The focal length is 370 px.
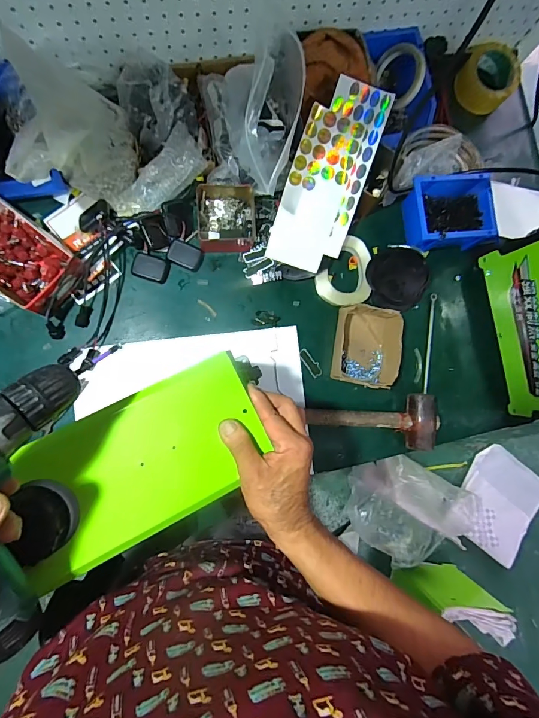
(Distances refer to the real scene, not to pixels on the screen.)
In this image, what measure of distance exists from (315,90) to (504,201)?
0.422 meters

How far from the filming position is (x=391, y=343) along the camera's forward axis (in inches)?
26.09

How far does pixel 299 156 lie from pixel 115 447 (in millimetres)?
529

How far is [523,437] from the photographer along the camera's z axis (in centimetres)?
153.0

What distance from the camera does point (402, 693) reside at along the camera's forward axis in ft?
0.715

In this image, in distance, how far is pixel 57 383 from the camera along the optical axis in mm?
289

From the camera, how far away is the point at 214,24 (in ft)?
1.899

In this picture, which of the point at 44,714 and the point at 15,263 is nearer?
the point at 44,714

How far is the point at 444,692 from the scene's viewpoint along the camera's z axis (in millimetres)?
288

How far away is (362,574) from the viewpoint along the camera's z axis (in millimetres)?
350

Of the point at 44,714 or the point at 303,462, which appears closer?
the point at 44,714

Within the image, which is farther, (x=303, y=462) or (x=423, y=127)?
(x=423, y=127)

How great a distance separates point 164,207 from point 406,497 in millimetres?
1120

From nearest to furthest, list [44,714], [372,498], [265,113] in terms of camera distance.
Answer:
1. [44,714]
2. [265,113]
3. [372,498]

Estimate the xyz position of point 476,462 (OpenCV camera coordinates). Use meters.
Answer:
(0.845, 0.424, 1.515)

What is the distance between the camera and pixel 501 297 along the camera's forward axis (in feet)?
2.167

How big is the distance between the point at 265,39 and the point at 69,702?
831 millimetres

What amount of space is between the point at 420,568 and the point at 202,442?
4.137 ft

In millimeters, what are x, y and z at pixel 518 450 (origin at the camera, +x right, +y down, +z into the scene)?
(1041, 385, 1553)

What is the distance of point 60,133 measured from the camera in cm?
44.4

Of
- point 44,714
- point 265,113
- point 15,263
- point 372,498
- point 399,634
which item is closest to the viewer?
point 44,714

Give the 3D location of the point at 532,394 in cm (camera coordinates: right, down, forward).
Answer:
(44.8, 6.1, 63.3)

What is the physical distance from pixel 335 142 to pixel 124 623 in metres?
0.691
